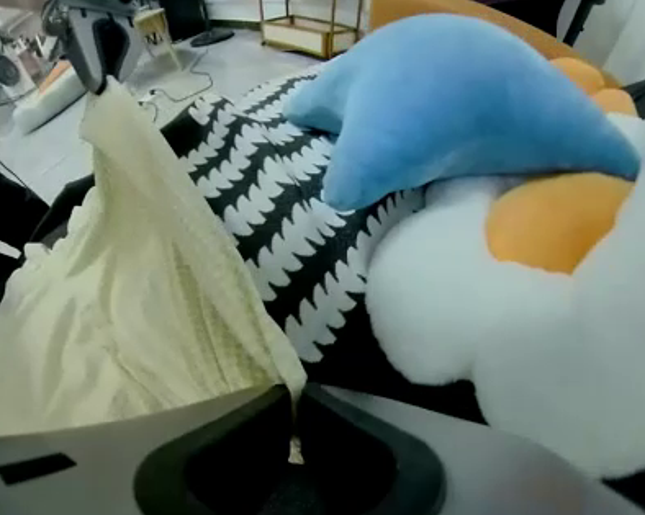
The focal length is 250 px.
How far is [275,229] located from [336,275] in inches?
2.71

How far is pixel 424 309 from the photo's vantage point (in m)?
0.149

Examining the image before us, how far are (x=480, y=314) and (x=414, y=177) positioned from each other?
106 mm

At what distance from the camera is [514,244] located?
0.133 metres

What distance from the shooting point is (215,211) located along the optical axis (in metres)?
0.234

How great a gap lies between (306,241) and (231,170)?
127 mm

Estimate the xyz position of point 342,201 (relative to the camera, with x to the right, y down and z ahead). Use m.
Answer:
(0.015, -0.041, 0.180)

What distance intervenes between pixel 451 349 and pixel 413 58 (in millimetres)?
209

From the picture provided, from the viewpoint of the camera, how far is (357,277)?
0.197 meters

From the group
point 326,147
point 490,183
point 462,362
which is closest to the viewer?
point 462,362

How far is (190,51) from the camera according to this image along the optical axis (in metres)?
1.530

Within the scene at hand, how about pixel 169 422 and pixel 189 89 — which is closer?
pixel 169 422

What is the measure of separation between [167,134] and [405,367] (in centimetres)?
40.1

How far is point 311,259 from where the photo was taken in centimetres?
20.5

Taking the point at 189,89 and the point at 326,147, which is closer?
the point at 326,147

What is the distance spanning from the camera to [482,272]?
0.134m

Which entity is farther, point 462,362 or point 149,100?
point 149,100

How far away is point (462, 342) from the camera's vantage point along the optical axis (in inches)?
5.09

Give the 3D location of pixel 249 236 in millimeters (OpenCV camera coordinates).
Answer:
(-66, -20, 218)

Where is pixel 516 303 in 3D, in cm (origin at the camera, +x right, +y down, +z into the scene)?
(10.1, 2.3, 11.2)

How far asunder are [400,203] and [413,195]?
0.075 feet

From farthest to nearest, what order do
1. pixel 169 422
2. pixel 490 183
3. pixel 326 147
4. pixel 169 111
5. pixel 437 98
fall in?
pixel 169 111, pixel 326 147, pixel 490 183, pixel 437 98, pixel 169 422

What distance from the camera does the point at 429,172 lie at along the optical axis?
17.9cm
